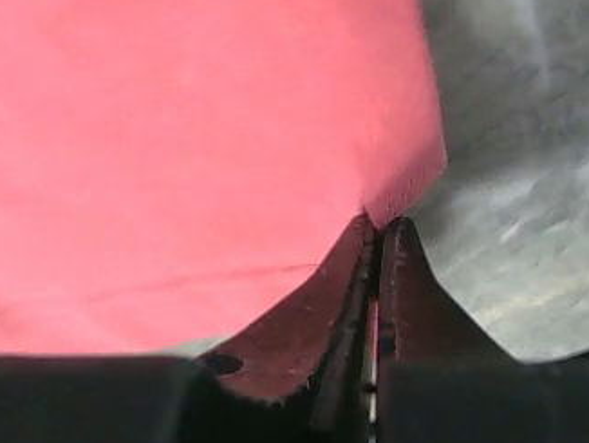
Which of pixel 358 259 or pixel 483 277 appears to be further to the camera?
pixel 483 277

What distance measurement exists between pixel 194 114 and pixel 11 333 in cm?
11.6

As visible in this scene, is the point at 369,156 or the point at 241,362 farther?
the point at 369,156

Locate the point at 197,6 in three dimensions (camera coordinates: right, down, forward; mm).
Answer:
(-18, -41, 136)

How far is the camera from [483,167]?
0.144m

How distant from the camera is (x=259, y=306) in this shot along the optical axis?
0.200 metres

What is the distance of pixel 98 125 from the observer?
0.544ft

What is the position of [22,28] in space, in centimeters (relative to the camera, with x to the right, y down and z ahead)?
(-5.5, -4.0, 15.0)

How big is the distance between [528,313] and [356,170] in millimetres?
60

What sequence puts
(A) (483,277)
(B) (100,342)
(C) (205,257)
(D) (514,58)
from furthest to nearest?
1. (B) (100,342)
2. (C) (205,257)
3. (A) (483,277)
4. (D) (514,58)

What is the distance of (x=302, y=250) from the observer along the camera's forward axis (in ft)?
0.590

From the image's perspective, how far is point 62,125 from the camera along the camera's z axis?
0.554 ft

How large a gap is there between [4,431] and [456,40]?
4.20 inches

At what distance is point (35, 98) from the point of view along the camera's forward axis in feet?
0.540

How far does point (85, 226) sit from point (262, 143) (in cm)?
6.1

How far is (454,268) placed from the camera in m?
0.169

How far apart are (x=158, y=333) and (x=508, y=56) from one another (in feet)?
0.452

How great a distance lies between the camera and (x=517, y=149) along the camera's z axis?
13.9cm

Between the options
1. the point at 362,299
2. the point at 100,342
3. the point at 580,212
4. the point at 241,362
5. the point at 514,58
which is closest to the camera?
the point at 241,362

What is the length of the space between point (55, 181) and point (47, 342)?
0.069m

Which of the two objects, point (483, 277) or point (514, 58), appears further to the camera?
point (483, 277)

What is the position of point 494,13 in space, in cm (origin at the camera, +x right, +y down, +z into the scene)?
(3.5, -3.6, 11.8)

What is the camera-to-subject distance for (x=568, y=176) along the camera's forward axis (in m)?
0.140
